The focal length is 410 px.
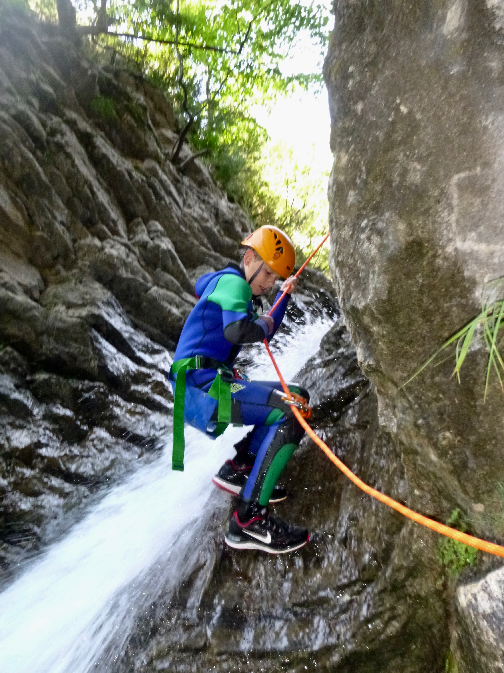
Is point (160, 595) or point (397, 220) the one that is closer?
point (397, 220)

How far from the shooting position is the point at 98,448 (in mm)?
5604

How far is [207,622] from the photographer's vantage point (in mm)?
2825

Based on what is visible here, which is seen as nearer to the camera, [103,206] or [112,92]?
[103,206]

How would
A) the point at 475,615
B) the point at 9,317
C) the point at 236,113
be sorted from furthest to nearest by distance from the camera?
the point at 236,113 > the point at 9,317 > the point at 475,615

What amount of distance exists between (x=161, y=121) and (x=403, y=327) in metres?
14.6

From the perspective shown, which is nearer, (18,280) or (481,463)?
(481,463)

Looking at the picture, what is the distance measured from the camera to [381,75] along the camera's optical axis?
7.64 ft

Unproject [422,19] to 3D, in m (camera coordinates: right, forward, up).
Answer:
(0.88, 2.16, 1.63)

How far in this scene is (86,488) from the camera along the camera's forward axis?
16.6ft

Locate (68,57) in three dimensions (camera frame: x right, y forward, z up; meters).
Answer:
(-4.68, 10.58, 7.12)

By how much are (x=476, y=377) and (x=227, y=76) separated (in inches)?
537

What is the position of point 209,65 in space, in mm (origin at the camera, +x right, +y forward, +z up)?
(-1310, 12670, 8239)

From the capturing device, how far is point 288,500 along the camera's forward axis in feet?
11.8

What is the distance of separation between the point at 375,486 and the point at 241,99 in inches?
561

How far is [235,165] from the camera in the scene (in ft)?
54.4

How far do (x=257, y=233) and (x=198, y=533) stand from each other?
268 centimetres

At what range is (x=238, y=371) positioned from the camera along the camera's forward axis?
12.7 ft

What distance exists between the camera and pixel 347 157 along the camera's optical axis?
2481 mm

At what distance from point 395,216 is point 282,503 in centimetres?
257

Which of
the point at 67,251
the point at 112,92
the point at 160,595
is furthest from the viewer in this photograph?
the point at 112,92

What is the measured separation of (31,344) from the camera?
5960 millimetres

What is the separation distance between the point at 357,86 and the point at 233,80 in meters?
12.8
